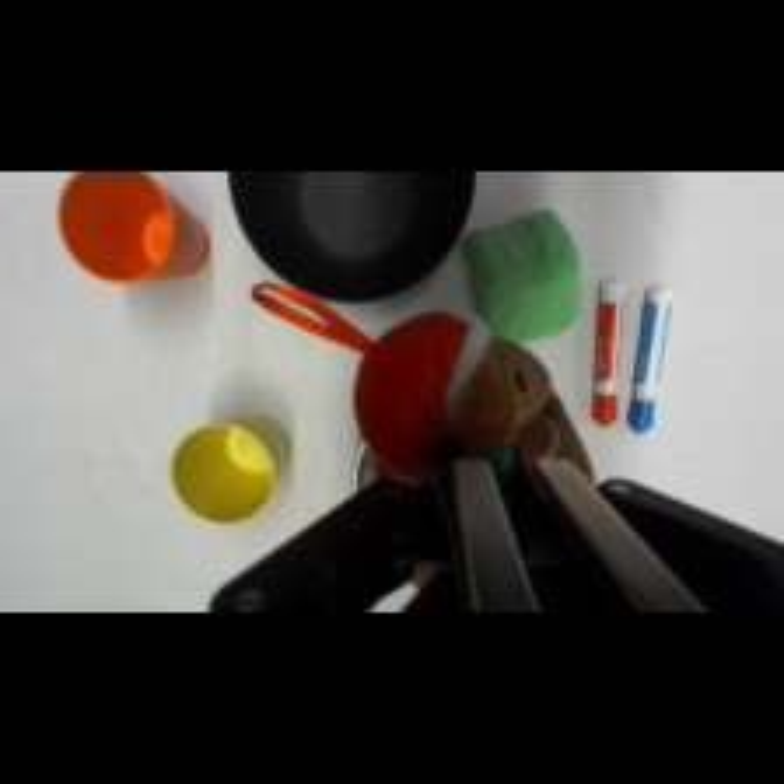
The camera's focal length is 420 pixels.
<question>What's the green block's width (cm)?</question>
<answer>Side to side, the width of the green block is about 7.9 cm.</answer>
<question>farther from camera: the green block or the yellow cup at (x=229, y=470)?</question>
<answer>Seen from the camera, of the green block and the yellow cup at (x=229, y=470) the further one is the yellow cup.</answer>
